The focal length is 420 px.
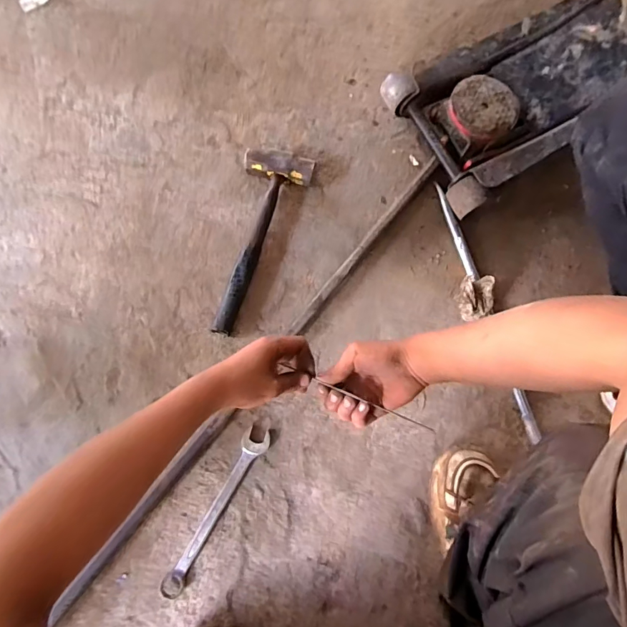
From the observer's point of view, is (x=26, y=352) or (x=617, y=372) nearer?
(x=617, y=372)

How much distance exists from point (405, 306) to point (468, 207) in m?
0.184

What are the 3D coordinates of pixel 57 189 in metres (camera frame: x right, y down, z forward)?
(-0.418, -0.203, 0.702)

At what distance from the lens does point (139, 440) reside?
1.098 ft

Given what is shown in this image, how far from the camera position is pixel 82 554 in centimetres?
29.4

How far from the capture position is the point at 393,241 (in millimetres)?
703

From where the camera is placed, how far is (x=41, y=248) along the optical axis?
68.0 centimetres

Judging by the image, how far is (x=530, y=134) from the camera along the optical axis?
2.240 feet

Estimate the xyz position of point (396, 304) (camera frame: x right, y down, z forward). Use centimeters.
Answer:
(13.3, -1.4, 67.3)

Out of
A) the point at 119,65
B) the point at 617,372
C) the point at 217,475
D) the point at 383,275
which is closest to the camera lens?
the point at 617,372

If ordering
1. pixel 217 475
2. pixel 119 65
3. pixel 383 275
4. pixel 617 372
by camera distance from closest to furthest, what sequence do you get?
pixel 617 372 → pixel 217 475 → pixel 383 275 → pixel 119 65

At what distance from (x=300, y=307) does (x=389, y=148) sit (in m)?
0.323

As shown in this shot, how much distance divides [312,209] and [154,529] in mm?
538

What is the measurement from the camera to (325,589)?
0.588 meters

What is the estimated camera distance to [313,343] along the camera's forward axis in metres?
0.664

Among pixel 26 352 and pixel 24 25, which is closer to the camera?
pixel 26 352

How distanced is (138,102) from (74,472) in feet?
2.211

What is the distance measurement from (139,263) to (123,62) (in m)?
0.382

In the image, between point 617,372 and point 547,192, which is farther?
point 547,192

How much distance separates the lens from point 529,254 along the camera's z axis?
70.6cm

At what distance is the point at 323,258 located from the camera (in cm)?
69.0

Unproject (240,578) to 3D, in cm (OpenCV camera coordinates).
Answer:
(-10.1, 37.1, 58.6)

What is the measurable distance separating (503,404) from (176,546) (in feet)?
1.711
